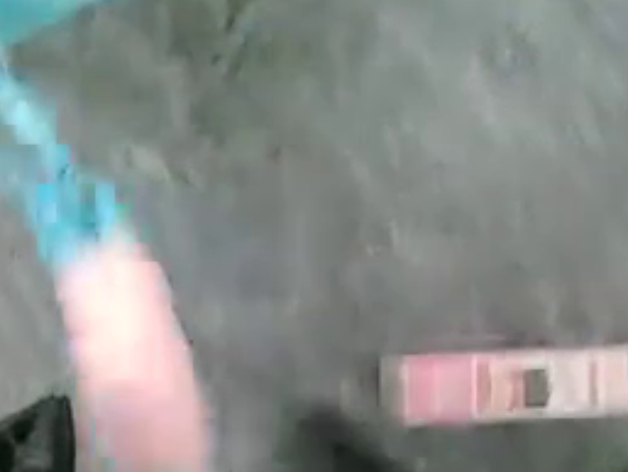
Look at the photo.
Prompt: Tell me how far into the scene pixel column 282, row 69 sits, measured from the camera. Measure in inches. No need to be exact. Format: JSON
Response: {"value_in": 11}

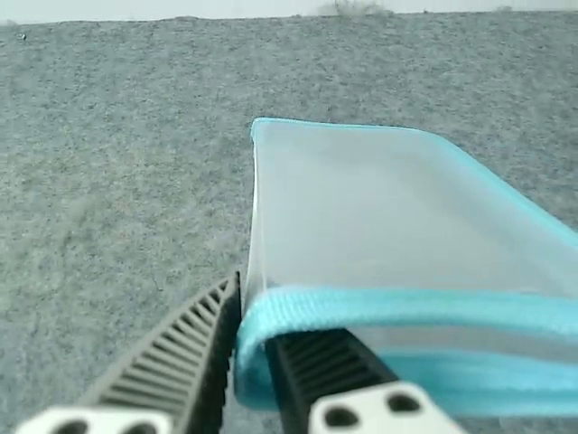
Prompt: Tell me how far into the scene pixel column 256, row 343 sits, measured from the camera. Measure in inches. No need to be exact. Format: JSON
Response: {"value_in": 4}

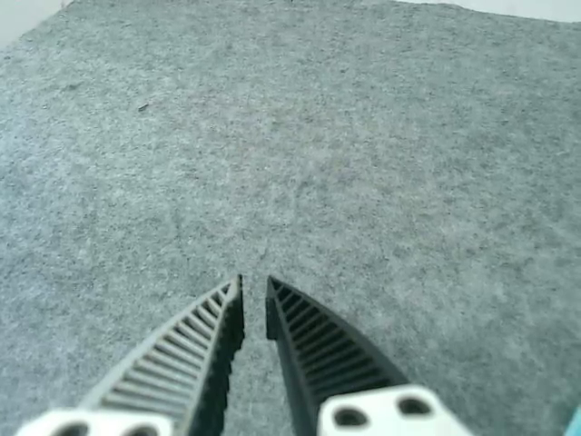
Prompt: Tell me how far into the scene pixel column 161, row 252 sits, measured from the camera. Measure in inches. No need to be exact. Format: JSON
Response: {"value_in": 9}

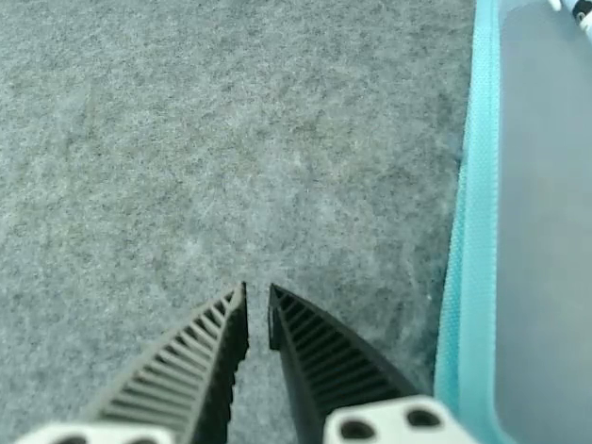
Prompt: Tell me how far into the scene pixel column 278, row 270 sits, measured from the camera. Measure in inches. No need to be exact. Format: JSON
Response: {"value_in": 7}

